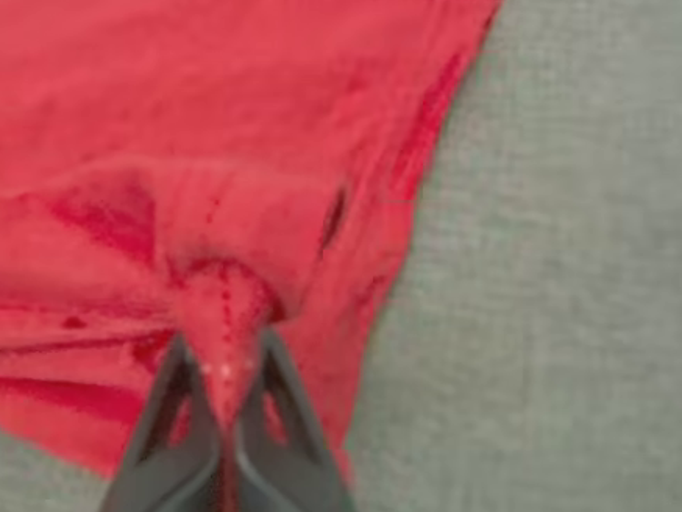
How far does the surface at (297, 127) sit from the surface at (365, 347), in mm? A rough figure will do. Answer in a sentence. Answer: The surface at (365, 347) and the surface at (297, 127) sit about 71 millimetres from each other.
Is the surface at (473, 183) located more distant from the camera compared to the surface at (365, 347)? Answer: Yes
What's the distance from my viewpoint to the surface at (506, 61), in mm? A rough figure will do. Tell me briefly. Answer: The surface at (506, 61) is at a depth of 235 millimetres.
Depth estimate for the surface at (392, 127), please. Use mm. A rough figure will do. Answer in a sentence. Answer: Along the camera's viewing axis, the surface at (392, 127) is 216 millimetres out.
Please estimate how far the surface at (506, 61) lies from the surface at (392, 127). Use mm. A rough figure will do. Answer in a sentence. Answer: The surface at (506, 61) and the surface at (392, 127) sit about 44 millimetres from each other.
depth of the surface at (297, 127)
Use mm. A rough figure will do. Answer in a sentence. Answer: The camera sees the surface at (297, 127) at a depth of 216 millimetres.
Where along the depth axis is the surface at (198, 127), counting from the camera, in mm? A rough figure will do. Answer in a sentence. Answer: Along the camera's viewing axis, the surface at (198, 127) is 215 millimetres out.
